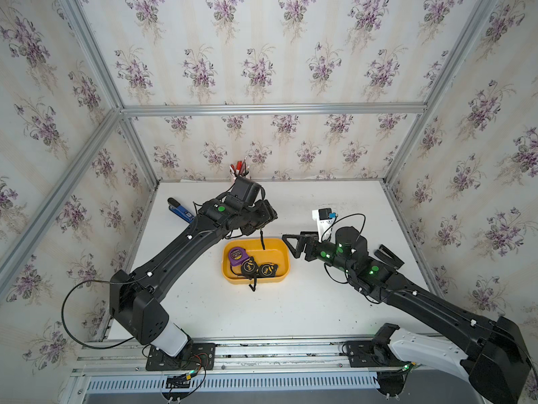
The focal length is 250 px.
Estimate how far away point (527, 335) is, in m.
0.635
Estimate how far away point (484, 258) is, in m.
0.759
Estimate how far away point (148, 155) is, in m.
1.140
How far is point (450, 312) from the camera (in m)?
0.460
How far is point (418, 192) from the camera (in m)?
1.072
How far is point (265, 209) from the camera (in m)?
0.690
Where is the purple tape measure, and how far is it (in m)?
(236, 255), 0.934 m
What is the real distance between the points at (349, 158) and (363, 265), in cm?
71.3
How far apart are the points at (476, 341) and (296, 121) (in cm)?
88.7
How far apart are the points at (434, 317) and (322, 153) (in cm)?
83.4
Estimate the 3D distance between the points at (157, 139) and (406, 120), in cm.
106.2
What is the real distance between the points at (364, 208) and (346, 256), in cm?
62.0
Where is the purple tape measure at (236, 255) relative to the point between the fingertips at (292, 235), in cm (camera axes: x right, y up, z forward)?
-19.0, -9.9, 18.4
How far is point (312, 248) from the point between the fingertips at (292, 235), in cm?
10.8
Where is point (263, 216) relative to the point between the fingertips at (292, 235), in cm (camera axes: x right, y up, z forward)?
-8.7, 5.9, -6.1
